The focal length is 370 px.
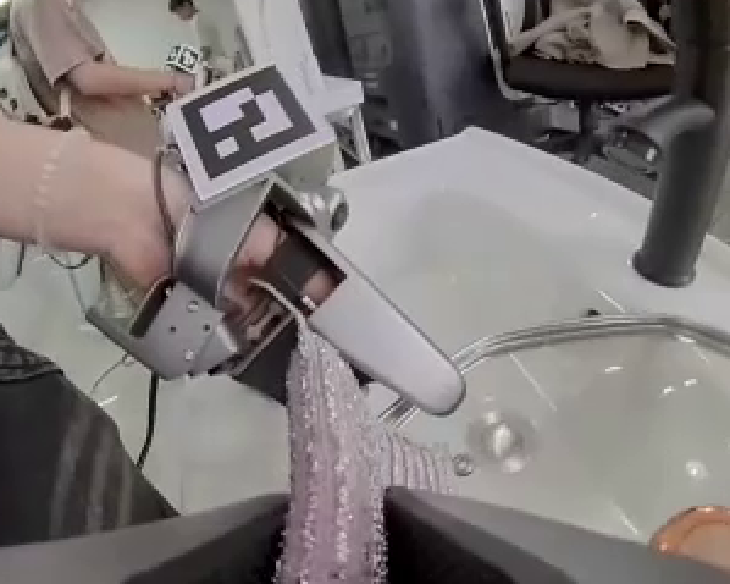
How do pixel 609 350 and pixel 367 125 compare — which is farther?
pixel 367 125

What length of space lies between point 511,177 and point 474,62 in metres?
1.097

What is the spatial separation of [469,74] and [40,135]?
1389 millimetres

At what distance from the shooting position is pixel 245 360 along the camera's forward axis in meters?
0.196

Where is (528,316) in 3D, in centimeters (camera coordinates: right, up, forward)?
(11.1, -1.6, 23.7)

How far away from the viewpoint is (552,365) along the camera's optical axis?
0.192 metres

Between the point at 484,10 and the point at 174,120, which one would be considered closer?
the point at 174,120

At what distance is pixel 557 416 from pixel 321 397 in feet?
0.453

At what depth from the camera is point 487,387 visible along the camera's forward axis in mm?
192

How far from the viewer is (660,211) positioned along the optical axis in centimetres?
19.8

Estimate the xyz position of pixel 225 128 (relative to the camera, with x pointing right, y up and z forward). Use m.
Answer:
(-0.059, 0.070, 0.144)

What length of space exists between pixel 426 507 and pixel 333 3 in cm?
183.3

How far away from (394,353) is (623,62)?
119.9cm

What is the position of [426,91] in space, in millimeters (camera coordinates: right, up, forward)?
(215, 703, 1193)

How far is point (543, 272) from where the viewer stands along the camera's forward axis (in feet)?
0.851

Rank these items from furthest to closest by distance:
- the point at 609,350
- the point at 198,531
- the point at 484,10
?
the point at 484,10 > the point at 609,350 > the point at 198,531

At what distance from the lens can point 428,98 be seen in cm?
120.5

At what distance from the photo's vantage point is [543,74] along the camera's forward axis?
0.964 meters

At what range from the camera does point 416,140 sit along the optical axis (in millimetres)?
1373

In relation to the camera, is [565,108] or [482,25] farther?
[565,108]

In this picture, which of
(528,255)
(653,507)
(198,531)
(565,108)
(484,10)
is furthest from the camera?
(565,108)

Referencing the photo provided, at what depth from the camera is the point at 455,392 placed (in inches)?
6.18

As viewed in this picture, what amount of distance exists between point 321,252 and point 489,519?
11.4cm
